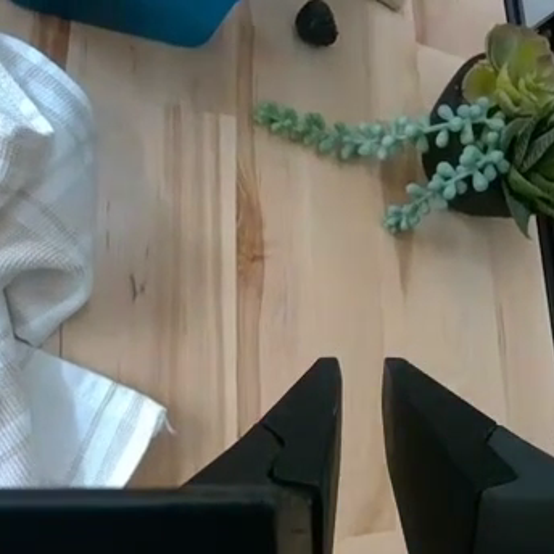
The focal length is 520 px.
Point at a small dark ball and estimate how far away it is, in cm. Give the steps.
Location: (310, 24)
Edges: (295, 23), (335, 23)
Span in pixels = 335 - 295 = 40 px
Actual span: about 2.5 cm
Depth = focal length * actual span / span in pixels = 520 * 2.5 / 40 = 32.5 cm
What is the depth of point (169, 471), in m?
0.241
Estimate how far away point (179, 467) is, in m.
0.244
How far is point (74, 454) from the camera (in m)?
0.218
